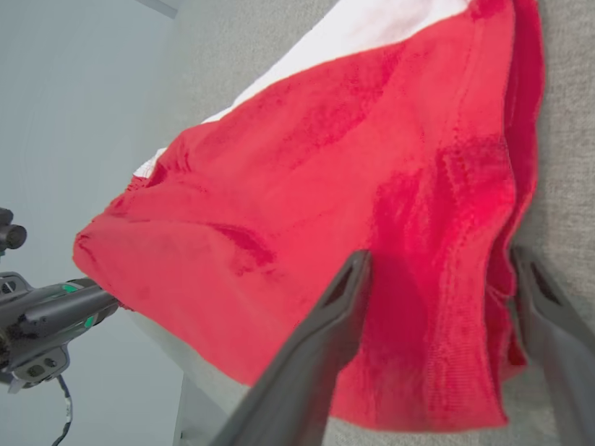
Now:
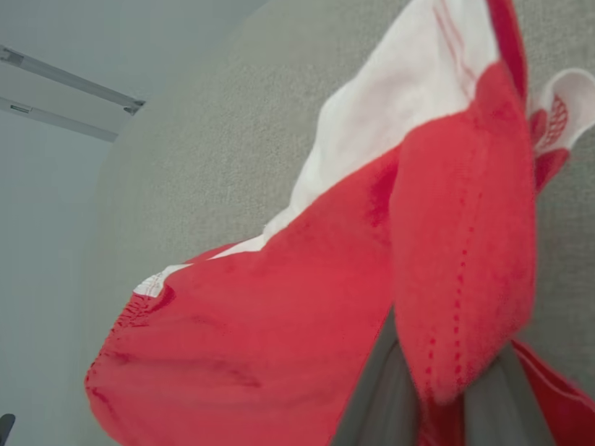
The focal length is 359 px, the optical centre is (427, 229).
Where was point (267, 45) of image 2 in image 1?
out of view
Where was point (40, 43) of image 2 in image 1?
out of view
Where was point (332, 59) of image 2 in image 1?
out of view
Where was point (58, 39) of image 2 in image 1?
out of view
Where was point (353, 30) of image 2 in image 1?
out of view
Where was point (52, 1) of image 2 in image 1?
out of view
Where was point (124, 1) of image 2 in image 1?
out of view
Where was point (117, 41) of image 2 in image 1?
out of view
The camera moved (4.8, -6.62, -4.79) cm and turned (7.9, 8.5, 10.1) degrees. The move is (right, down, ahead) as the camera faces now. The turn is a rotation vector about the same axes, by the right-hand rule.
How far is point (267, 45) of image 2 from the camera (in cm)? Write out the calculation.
Match in image 1: out of view, so can't triangulate
Estimated depth ≈ 21.1 cm
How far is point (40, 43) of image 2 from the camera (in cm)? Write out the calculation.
Match in image 1: out of view, so can't triangulate
Estimated depth ≈ 71.7 cm
